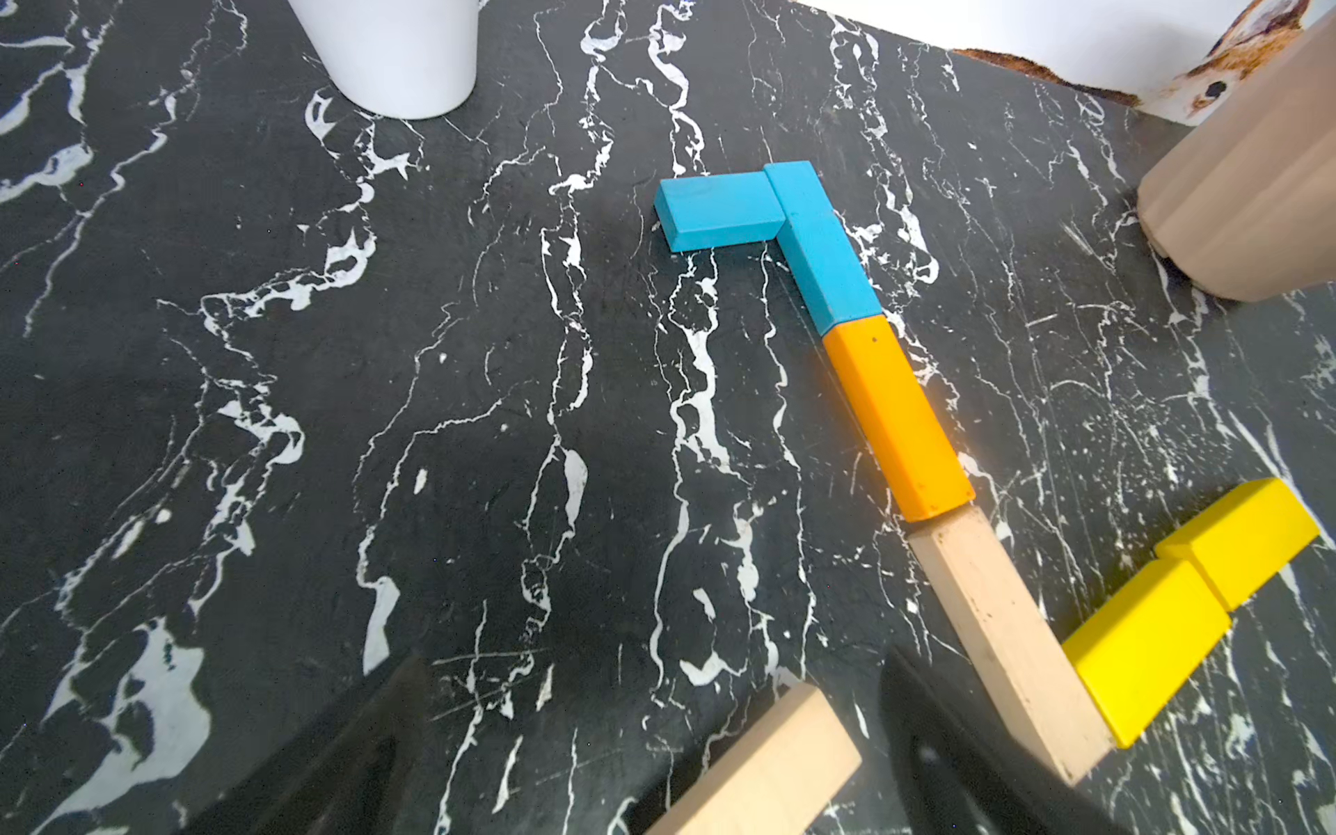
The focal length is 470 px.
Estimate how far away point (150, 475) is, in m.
0.149
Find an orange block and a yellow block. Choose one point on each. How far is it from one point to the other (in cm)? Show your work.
Orange block: at (916, 456), depth ≈ 19.6 cm
Yellow block: at (1138, 648), depth ≈ 18.5 cm
Gap in the image plane ≈ 10.8 cm
Depth gap = 19.6 − 18.5 = 1.1 cm
Straight-line distance = √(gap in the image plane² + depth gap²) = √(10.8² + 1.1²) = 10.9 cm
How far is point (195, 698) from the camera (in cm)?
13.3
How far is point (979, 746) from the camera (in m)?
0.069
